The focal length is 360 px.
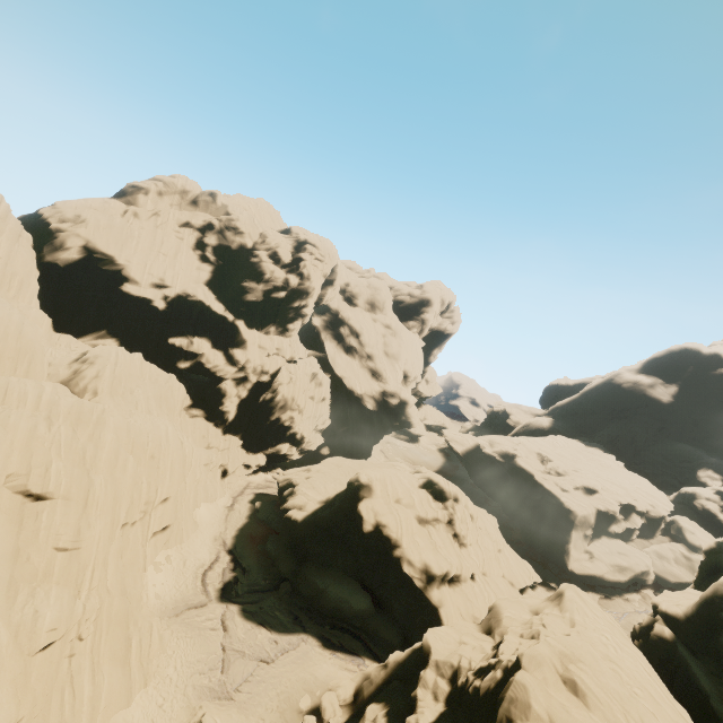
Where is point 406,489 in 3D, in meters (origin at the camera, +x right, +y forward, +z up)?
(4.23, 34.28, -12.16)

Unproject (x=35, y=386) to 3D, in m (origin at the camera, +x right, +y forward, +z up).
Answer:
(-22.82, 25.31, -1.78)

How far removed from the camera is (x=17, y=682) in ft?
47.6

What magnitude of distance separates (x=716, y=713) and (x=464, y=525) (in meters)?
18.0

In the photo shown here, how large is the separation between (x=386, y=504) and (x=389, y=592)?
7585 mm

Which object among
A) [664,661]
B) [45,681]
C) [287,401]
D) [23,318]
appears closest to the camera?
[45,681]

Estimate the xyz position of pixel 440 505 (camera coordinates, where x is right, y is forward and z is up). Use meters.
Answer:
(7.51, 34.56, -13.77)

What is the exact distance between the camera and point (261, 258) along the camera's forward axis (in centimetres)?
5534

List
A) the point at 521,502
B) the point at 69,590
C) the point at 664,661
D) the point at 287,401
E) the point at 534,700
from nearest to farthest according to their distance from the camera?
the point at 534,700
the point at 69,590
the point at 664,661
the point at 287,401
the point at 521,502

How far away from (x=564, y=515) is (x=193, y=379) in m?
57.6

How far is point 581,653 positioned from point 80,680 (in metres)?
23.7

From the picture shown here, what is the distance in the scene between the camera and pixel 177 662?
22.7 metres

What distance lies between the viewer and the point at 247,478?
168ft

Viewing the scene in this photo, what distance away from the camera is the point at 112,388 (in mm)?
34656

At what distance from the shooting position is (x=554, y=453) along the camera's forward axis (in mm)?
65938

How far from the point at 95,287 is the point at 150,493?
98.8 ft

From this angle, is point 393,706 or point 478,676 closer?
point 478,676

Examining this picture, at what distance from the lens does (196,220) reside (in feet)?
182

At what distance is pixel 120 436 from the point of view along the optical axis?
29734 mm

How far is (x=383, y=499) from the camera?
107ft

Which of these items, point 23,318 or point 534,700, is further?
point 23,318

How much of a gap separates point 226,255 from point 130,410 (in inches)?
1226
